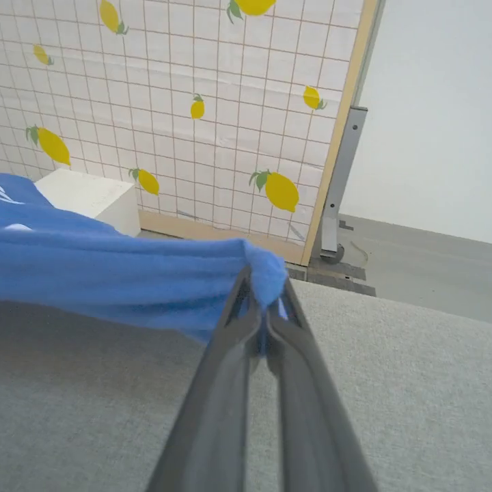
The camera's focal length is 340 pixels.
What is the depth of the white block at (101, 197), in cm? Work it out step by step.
Physical size ≈ 24.6 cm
Opposite edges: (45, 176), (138, 212)
Apparent size = √((138 - 45)² + (212 - 176)²) = 100 px
Distance from the camera = focal length · physical size / apparent size = 340 · 24.6 / 100 = 83.6 cm
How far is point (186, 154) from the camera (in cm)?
77.7
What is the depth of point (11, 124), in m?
0.833
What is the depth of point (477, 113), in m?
0.729
